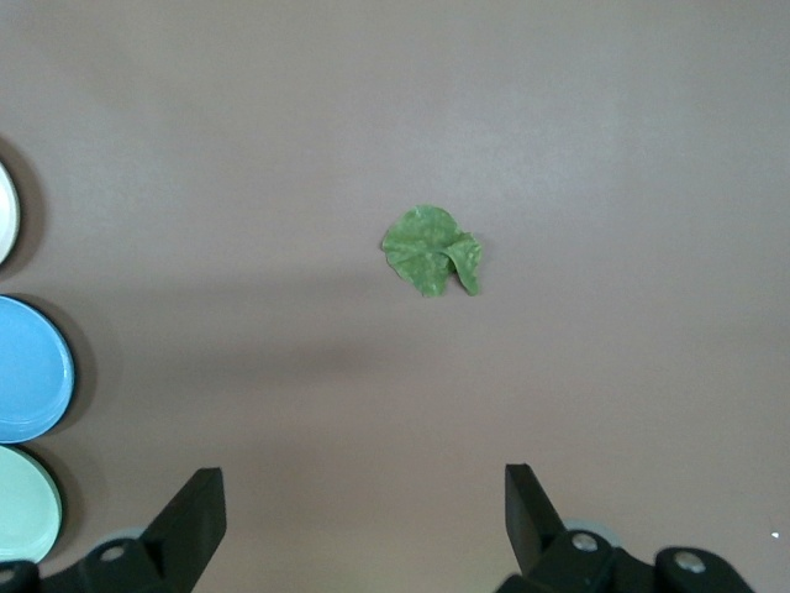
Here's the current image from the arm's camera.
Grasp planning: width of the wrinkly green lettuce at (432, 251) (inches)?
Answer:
3.5 in
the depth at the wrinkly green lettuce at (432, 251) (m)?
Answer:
0.581 m
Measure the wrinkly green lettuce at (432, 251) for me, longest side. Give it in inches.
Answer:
5.3 in
